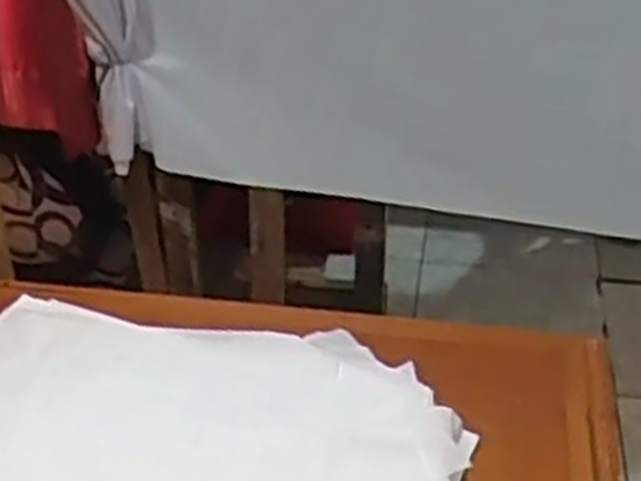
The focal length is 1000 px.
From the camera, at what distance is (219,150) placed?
1.186m

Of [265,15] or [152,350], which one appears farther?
[265,15]

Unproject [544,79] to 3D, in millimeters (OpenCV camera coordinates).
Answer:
(219, -157, 989)

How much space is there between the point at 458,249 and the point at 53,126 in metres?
1.088

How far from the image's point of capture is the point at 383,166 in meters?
1.163

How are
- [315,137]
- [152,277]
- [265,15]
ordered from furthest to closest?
[152,277], [315,137], [265,15]

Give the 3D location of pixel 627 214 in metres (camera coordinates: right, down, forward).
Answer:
(0.372, -0.031, 1.222)

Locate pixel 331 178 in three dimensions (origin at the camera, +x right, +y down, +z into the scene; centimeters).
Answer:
(1.3, -7.3, 119.2)

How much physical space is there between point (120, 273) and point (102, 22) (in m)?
0.985

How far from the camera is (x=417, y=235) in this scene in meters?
2.356

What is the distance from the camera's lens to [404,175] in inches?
46.27

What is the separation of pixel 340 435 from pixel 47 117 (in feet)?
3.302

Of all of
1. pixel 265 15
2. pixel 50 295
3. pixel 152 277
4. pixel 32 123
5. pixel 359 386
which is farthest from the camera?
pixel 32 123

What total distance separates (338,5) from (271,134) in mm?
251

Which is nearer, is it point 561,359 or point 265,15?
point 561,359

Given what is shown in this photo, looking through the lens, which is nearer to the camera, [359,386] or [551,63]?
[359,386]

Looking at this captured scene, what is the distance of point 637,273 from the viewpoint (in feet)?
7.449

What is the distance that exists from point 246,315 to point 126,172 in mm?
374

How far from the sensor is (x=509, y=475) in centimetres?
73.1

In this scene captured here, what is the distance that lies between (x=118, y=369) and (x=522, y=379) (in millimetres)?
327

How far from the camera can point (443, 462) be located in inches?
27.63

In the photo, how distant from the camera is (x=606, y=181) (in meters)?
1.170

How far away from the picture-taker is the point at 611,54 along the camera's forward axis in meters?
0.946
